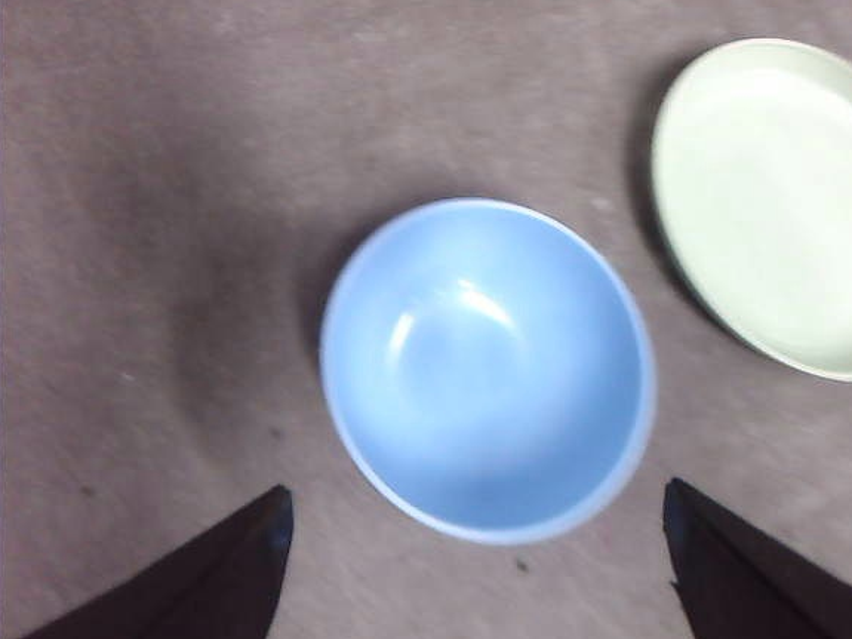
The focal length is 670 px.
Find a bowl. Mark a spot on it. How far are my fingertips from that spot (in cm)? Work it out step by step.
Where the fingertips would meet: at (486, 502), depth ~ 12.3 cm
Bowl: at (488, 366), depth ~ 31.4 cm
Ahead = object depth - fingertip depth = 31.4 - 12.3 = 19.1 cm
Right of the fingertips ~ 0.2 cm
Down from the fingertips ~ -1.7 cm
Total distance = sqrt(ahead**2 + right**2 + down**2) = sqrt(19.1**2 + 0.2**2 + (-1.7)**2) = 19.2 cm
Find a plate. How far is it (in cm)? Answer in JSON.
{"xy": [805, 206], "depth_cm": 39.9}
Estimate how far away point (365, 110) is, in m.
0.34
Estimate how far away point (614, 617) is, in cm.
31.4
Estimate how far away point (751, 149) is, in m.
0.40
